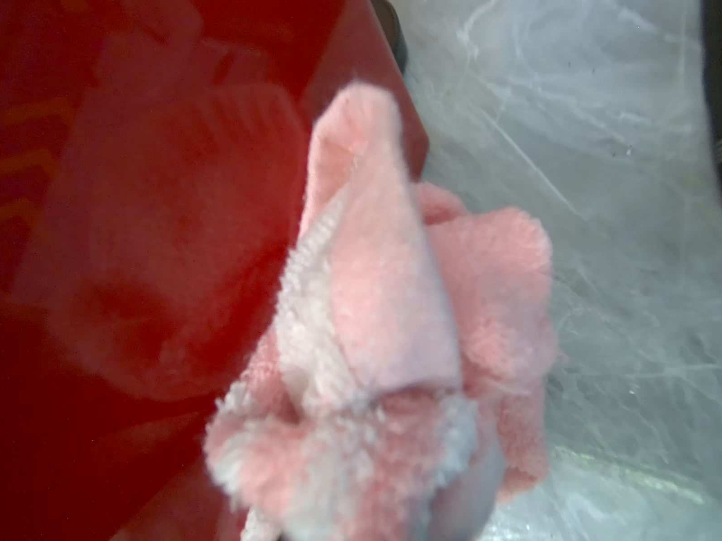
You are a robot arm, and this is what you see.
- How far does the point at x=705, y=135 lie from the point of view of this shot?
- Roughly 0.118 metres
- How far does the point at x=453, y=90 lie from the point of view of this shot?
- Roughly 0.157 metres
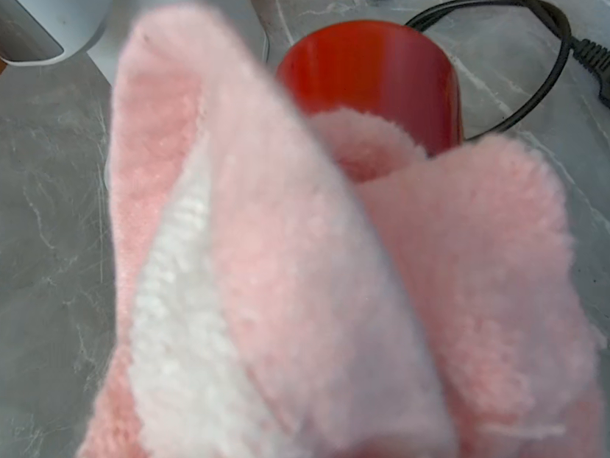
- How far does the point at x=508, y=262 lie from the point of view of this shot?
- Roughly 0.063 metres
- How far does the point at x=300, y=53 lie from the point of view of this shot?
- Roughly 0.185 metres
